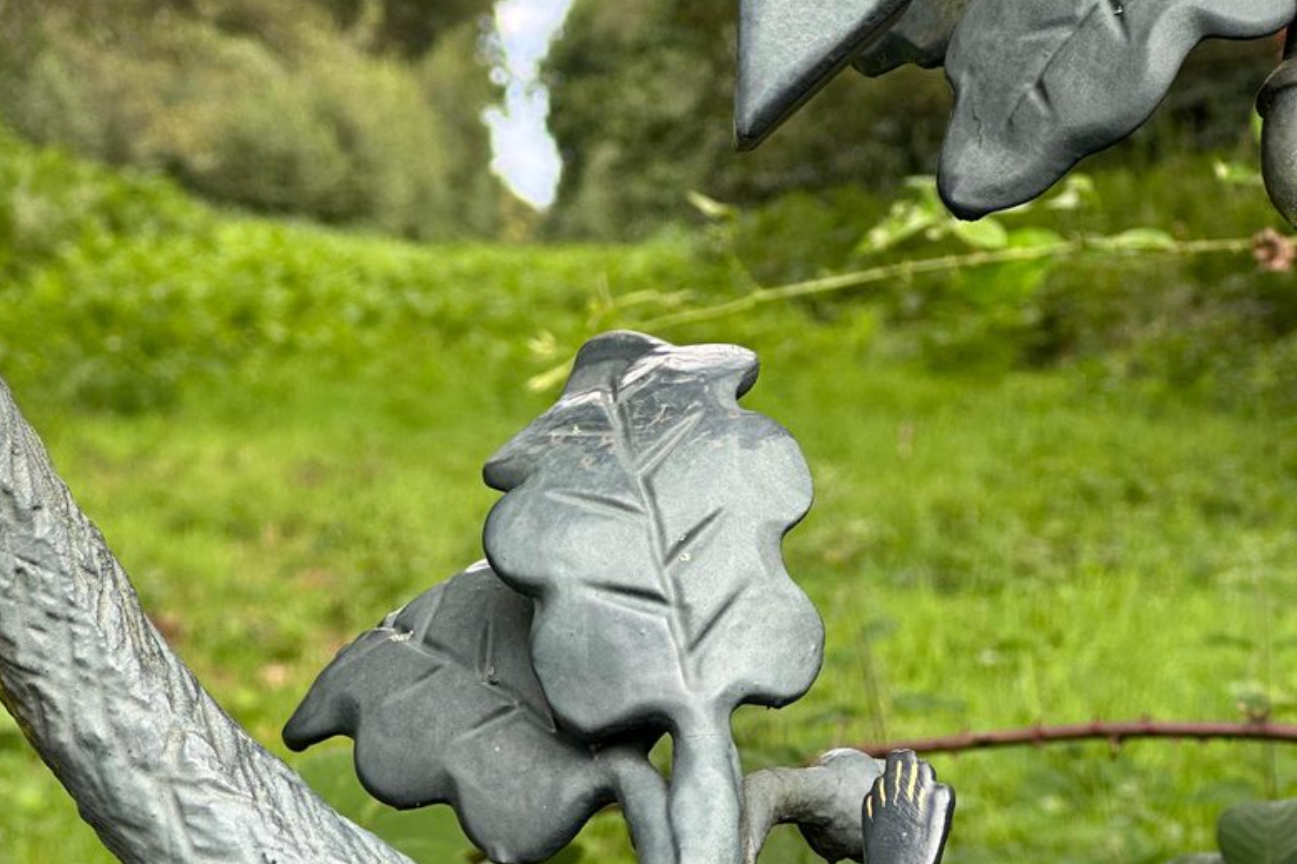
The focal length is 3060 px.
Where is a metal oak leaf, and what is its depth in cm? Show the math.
Pixel: (657, 539)
Opposite edges: (625, 332), (681, 728)
Size in the image = sqrt((681 - 625)^2 + (728 - 332)^2) = 400 px
Real size: about 7.2 cm
Depth = focal length * real size / size in the image = 3060 * 7.2 / 400 = 55.1 cm
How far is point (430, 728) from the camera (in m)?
0.56
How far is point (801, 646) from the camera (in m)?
0.54
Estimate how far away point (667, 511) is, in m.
0.56
